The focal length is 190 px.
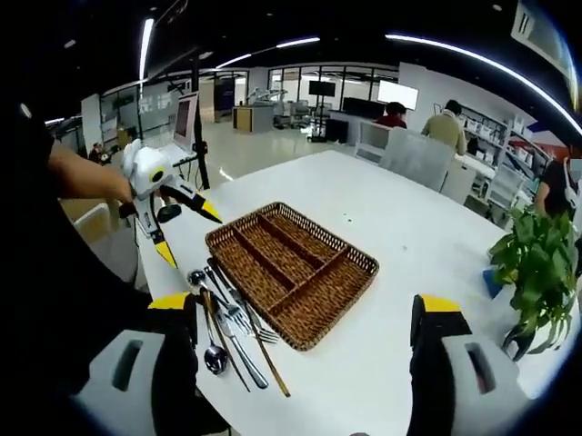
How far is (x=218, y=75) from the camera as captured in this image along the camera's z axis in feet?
17.176

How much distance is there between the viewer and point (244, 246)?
0.469m

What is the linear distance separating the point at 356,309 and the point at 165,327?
0.376 metres

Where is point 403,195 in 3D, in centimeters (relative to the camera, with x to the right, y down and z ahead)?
(46.3, -7.3, 78.9)

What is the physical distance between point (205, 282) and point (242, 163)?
3087mm

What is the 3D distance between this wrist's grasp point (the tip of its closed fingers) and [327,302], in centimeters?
27.3

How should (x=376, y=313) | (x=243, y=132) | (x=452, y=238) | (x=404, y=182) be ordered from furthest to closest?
(x=243, y=132) > (x=404, y=182) > (x=452, y=238) > (x=376, y=313)

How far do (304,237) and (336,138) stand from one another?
4709mm

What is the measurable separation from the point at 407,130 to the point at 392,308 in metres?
1.122

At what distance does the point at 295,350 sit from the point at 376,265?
25.1 cm

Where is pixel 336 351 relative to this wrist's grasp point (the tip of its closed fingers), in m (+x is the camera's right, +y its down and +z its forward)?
(0.051, 0.202, 0.153)

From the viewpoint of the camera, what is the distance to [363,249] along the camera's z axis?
0.508 meters

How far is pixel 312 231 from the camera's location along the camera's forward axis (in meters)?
0.523

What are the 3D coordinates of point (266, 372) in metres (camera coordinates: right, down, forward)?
(-0.060, 0.278, 0.239)

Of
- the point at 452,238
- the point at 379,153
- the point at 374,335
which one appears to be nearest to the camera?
the point at 374,335

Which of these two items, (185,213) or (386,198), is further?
(386,198)

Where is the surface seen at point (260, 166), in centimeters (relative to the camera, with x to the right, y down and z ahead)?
(-69.7, -76.1, 312.8)

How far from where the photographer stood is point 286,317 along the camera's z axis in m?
0.333

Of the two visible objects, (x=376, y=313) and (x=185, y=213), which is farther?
(x=185, y=213)

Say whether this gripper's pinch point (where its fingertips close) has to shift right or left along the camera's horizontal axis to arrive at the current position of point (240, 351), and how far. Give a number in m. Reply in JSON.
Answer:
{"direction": "left", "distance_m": 0.122}

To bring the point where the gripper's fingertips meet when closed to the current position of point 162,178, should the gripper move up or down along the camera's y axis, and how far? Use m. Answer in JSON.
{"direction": "up", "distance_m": 0.109}

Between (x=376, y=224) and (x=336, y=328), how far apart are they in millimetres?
383

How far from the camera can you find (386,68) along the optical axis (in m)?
4.384

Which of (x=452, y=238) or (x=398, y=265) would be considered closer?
(x=398, y=265)

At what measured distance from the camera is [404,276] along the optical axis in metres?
0.427

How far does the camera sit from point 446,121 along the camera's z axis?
5.107 ft

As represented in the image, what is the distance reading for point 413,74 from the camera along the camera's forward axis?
3.697m
